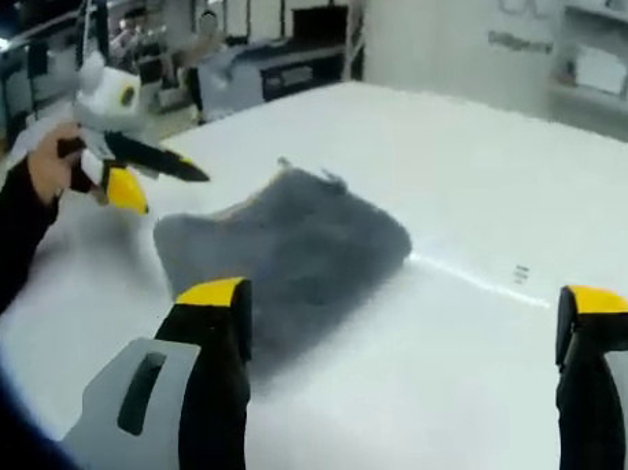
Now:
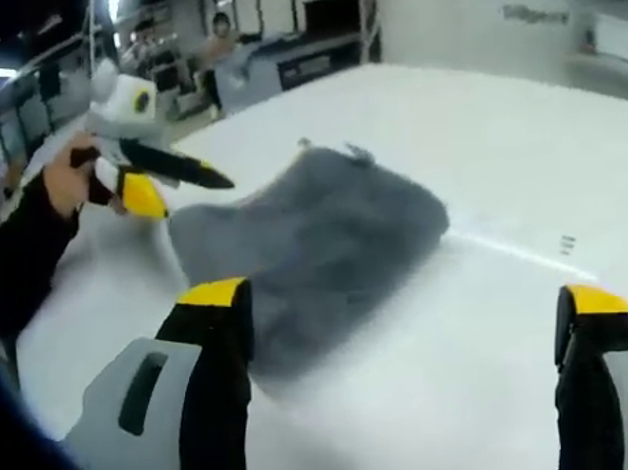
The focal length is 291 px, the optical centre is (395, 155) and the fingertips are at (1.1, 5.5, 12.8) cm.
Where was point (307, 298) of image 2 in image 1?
[280, 308]
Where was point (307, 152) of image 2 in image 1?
[285, 173]
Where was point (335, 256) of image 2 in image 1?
[308, 272]
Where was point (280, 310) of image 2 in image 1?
[255, 319]
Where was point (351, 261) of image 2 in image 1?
[322, 277]
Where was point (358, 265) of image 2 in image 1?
[328, 281]
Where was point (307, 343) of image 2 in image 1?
[277, 348]
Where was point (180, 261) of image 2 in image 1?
[164, 265]
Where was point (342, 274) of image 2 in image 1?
[313, 289]
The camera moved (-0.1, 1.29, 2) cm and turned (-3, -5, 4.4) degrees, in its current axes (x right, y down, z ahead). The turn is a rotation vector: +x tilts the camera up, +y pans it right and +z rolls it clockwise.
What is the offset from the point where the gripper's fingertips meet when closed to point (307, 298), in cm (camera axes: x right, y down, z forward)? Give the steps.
Match in image 1: (280, 308)
Lens distortion: too large to triangulate
Depth by eye ≈ 15.4 cm
Right of the camera ≈ -5.3 cm
Down from the camera ≈ 8.6 cm
From the fingertips = (right, down, depth) − fingertips = (-5.3, 8.6, 15.4) − (1.1, 5.5, 12.8) = (-6.4, 3.1, 2.6) cm
Between the fingers? no
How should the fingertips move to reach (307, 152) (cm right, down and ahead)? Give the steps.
Match in image 1: (285, 173)
Lens distortion: too large to triangulate
Depth by eye ≈ 26.7 cm
Right of the camera ≈ -8.3 cm
Down from the camera ≈ -0.2 cm
From the fingertips = (right, down, depth) − fingertips = (-8.3, -0.2, 26.7) − (1.1, 5.5, 12.8) = (-9.4, -5.7, 13.9) cm
Between the fingers? no
